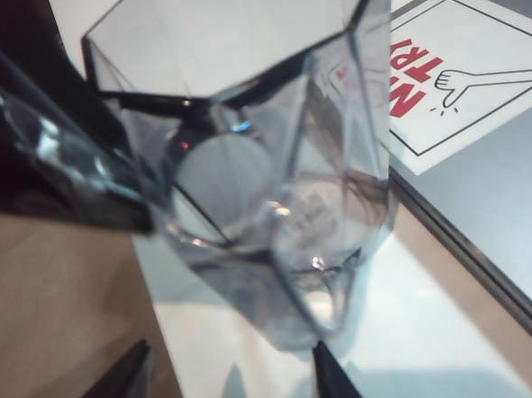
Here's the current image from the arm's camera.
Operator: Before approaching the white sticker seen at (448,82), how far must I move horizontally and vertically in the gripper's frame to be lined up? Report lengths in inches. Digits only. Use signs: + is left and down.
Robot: [-3.2, -1.2]
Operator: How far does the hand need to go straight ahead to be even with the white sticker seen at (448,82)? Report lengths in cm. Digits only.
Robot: 11.6
